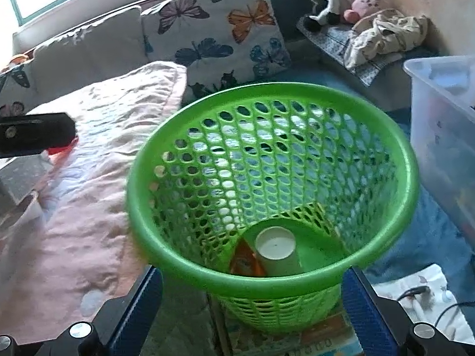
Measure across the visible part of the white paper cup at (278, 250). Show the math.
True size: about 5.0 cm
Endpoints: (257, 256), (295, 247)
Apparent size = sqrt((295 - 257)^2 + (256 - 247)^2) = 39 px
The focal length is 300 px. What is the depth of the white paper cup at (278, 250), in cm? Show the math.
Depth = focal length * true size / apparent size = 300 * 5.0 / 39 = 38.5 cm
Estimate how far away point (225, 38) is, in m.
1.090
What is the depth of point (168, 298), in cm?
22.9
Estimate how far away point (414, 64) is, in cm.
51.2
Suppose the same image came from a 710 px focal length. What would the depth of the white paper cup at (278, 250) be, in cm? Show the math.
Depth = focal length * true size / apparent size = 710 * 5.0 / 39 = 91.0 cm
